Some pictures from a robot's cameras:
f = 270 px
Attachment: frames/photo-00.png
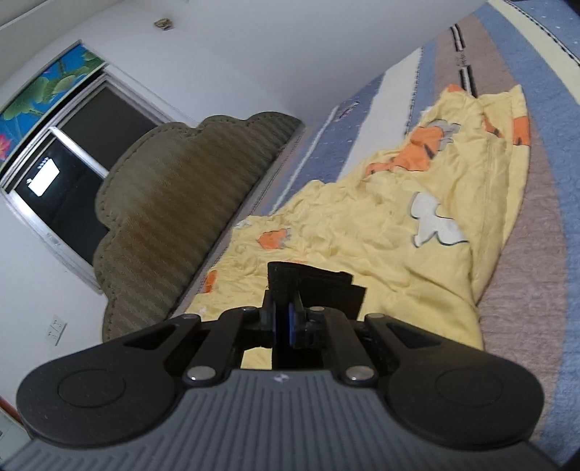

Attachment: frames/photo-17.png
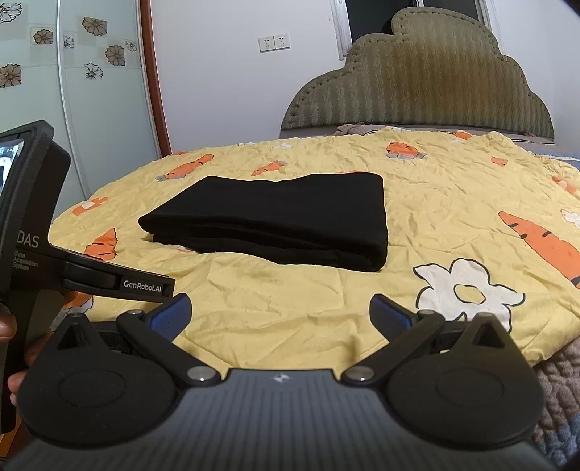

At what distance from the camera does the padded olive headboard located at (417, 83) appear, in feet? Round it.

It's 4ft away.

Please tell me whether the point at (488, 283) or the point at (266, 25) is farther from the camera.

The point at (266, 25) is further away.

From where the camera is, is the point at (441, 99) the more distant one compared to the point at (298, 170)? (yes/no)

yes

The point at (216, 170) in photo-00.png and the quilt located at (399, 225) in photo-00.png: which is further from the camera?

Looks like the point at (216, 170) in photo-00.png.

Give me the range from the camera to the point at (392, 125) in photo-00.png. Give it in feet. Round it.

The point at (392, 125) in photo-00.png sits about 2ft away.

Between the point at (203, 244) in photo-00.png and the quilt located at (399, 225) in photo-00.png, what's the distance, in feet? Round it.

Roughly 4ft in a straight line.

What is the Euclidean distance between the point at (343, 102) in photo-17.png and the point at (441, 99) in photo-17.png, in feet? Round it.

That's roughly 2ft.

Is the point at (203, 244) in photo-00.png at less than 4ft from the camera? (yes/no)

no

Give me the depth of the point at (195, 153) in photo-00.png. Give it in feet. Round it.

I'd say 5ft.

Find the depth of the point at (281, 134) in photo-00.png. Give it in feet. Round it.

Looks like 6ft.

